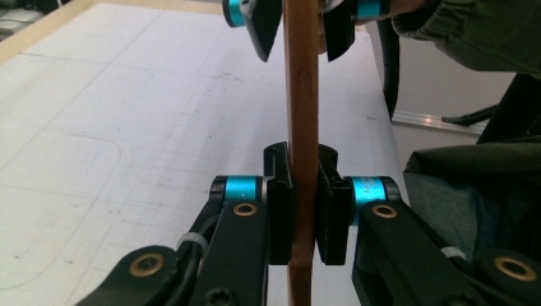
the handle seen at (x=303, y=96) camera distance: 7.7 centimeters
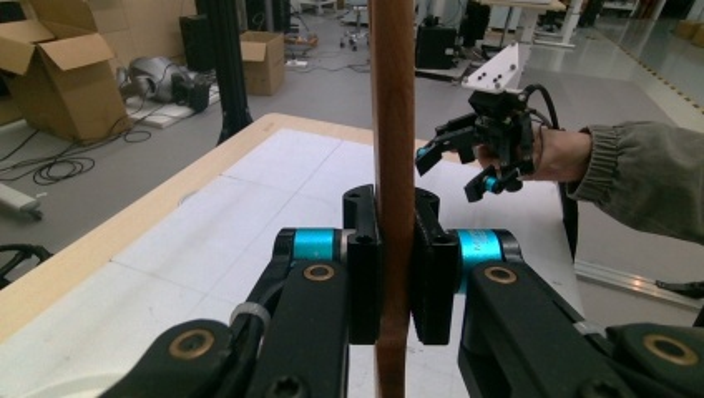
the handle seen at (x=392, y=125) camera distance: 7.8 centimeters
